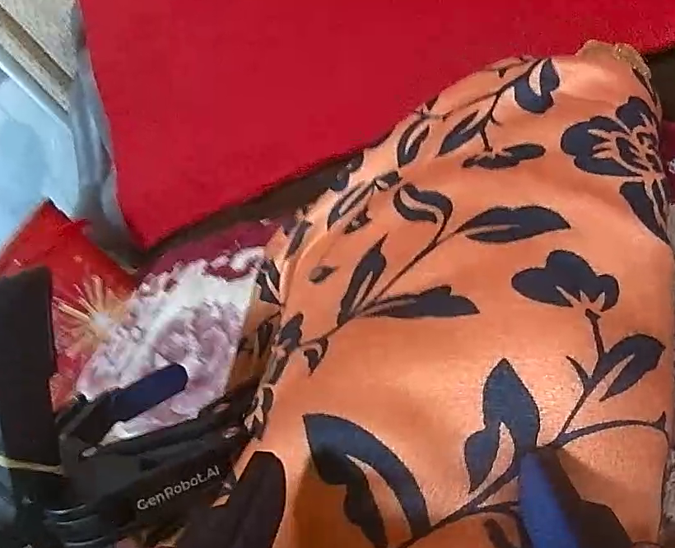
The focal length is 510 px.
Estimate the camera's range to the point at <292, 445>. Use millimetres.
120 millimetres

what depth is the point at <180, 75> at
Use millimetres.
551 millimetres

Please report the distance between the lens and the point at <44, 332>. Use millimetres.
150 millimetres

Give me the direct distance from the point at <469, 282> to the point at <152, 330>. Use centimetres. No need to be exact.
40 centimetres

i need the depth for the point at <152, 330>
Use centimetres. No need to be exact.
47 centimetres

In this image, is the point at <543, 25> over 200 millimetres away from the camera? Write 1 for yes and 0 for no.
1

